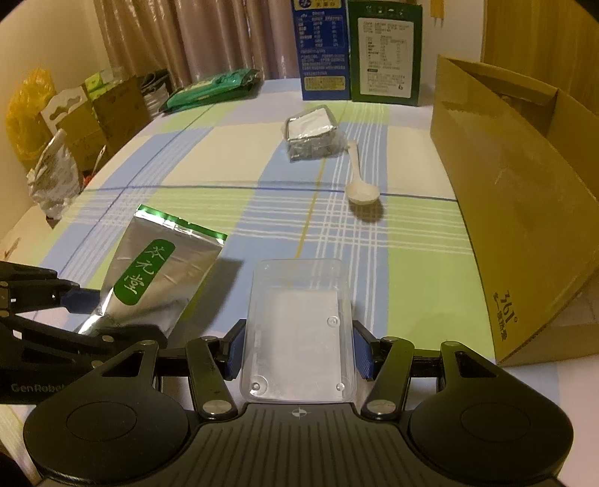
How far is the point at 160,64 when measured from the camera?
1.240 meters

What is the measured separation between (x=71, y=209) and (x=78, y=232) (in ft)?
0.308

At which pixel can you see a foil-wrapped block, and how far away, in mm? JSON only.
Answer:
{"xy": [312, 136], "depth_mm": 308}

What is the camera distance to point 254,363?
4.56 inches

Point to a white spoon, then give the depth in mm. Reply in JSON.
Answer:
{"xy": [361, 187], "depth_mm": 277}

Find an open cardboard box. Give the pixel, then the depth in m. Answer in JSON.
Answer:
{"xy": [513, 209], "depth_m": 0.140}

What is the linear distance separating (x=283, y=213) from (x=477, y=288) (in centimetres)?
19.0

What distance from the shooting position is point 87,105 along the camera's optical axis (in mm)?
753

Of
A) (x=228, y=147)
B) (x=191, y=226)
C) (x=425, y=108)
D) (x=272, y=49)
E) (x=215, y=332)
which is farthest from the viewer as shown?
(x=272, y=49)

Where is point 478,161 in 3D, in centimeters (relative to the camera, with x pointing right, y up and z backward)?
(15.3, 8.3, -19.2)

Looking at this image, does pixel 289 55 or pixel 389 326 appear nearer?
pixel 389 326

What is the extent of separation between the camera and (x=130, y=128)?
1.027 meters

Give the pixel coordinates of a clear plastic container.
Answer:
(299, 321)

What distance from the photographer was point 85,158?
89.8cm

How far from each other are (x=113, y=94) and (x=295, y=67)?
0.893 meters

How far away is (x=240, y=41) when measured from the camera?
1097mm

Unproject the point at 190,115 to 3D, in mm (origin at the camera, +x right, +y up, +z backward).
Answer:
(-227, 303, -503)

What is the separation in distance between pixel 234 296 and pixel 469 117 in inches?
10.25

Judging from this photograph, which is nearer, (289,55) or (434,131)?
(434,131)

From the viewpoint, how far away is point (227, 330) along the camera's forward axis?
197 mm

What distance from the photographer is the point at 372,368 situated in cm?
9.6
